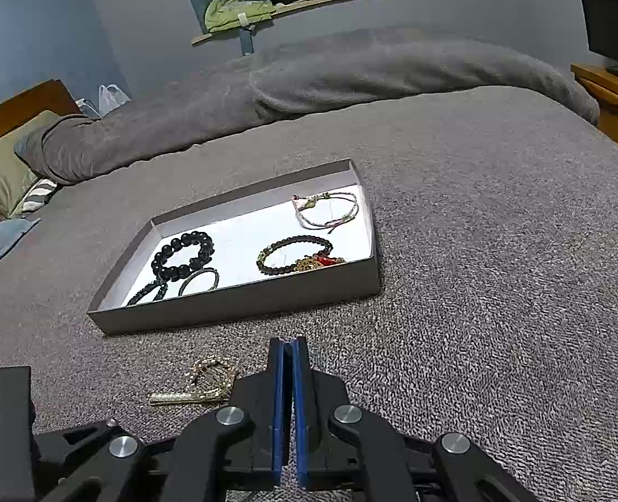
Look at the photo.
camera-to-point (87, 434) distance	17 cm.
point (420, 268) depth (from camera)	27 cm.
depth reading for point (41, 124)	122 cm.
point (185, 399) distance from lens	22 cm.
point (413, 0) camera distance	172 cm.
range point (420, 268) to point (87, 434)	28 cm.
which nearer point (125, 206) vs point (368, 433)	Point (368, 433).
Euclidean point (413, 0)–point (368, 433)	246 cm.
